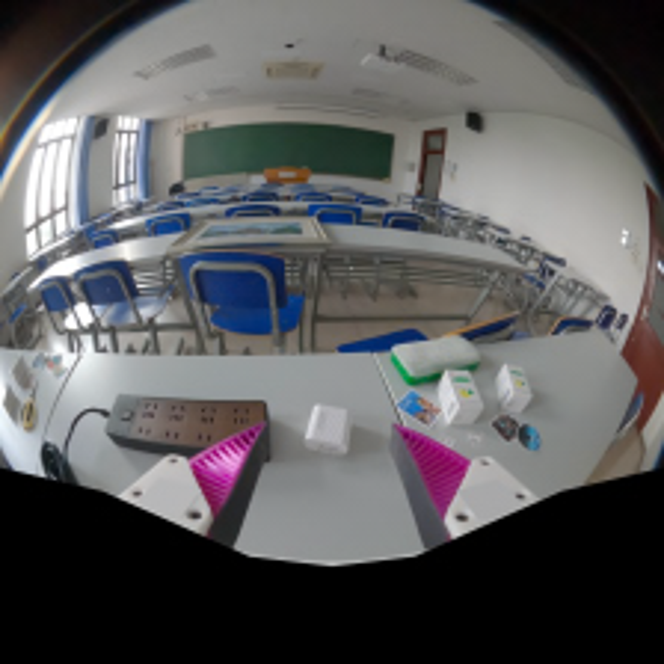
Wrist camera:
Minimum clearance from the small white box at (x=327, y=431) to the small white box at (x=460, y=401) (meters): 0.137 metres
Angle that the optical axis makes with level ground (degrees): 35°
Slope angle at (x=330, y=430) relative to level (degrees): 6°
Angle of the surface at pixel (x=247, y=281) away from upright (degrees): 10°
